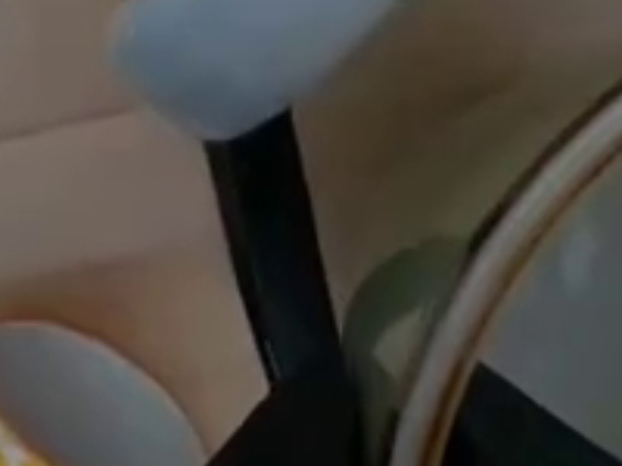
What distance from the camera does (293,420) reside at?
3.32 inches

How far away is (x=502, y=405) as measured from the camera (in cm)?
8.8

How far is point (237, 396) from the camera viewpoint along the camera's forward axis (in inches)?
14.37

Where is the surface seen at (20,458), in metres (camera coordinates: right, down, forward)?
(-0.078, 0.061, 0.271)

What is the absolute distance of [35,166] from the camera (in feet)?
1.085

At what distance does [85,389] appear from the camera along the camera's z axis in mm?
354

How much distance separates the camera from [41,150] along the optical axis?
329mm

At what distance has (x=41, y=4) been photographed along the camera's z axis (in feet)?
1.036

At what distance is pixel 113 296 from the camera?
13.67 inches

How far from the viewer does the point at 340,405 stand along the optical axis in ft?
0.292
